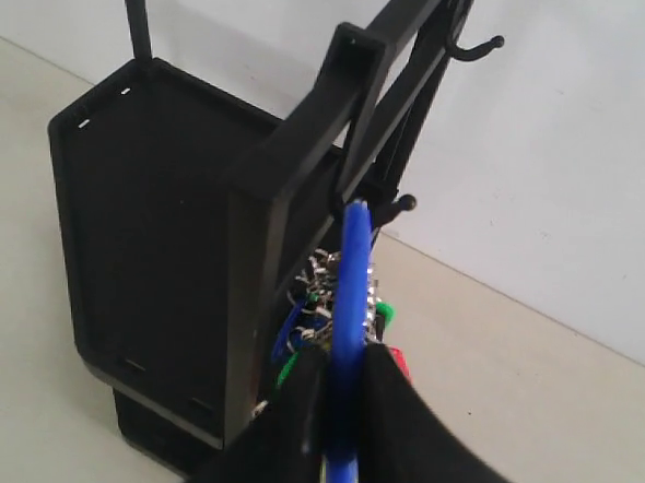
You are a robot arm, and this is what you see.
(1) Is the black rack @ (198,199) to your left, gripper-wise?
Solution: Yes
(2) Determine the axial distance between the fingertips and the black rack @ (198,199). No need to be exact. Spell it out.
Solution: Twenty-six centimetres
